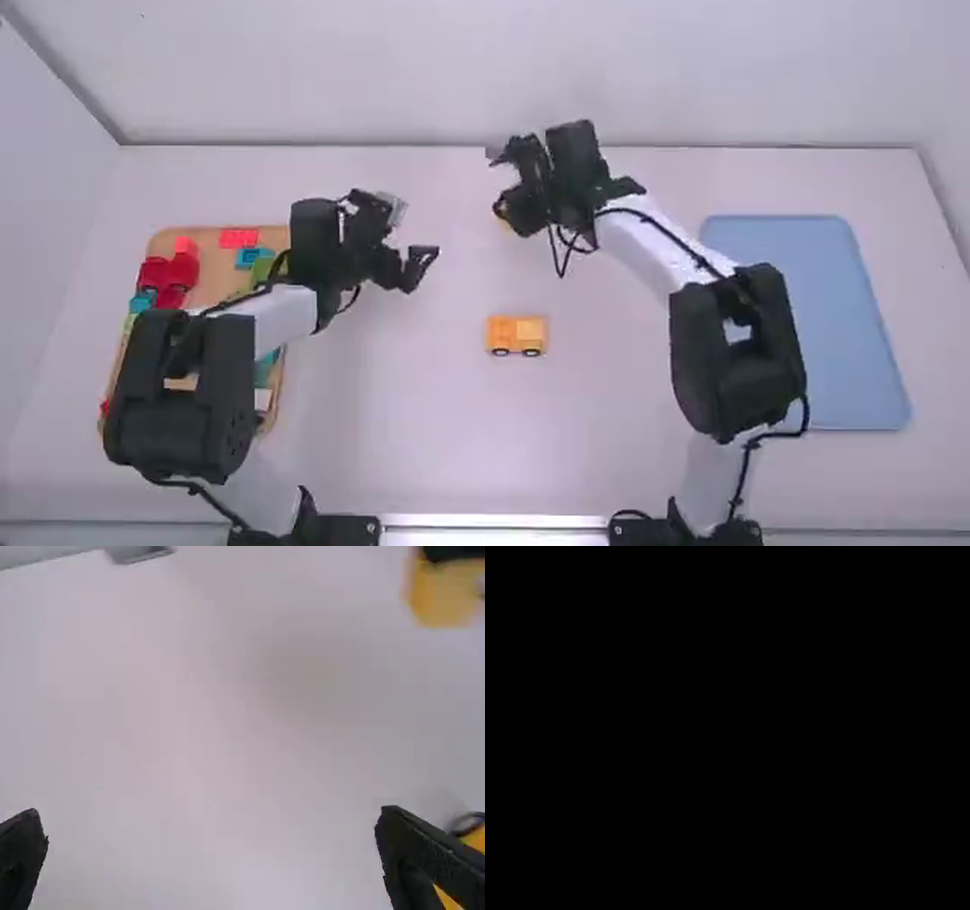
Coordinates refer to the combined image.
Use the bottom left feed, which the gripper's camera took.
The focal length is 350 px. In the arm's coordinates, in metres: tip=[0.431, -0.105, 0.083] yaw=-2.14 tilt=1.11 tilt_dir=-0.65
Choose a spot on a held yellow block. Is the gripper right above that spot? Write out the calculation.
Held yellow block: at (443, 595)
Going straight down, the gripper lands at: (177, 891)
Offset right in the image ≈ 0.095 m
Offset up in the image ≈ 0.094 m
Image right, in the arm's axes = (cos(yaw), sin(yaw)) = (cos(-2.14), sin(-2.14)) = (-0.539, -0.842)
Image up, in the arm's axes = (-sin(yaw), cos(yaw)) = (0.842, -0.539)
Move = offset right × image right + offset up × image up = 0.095 × (-0.539, -0.842) + 0.094 × (0.842, -0.539) = (0.028, -0.131) m
Goal = tip + move = (0.431, -0.105) + (0.028, -0.131) = (0.459, -0.236) m
Length of the move = √(0.028² + (-0.131)²) = 0.134 m
Lined up (within 0.02 m)? 0.134 ≥ 0.02, so no
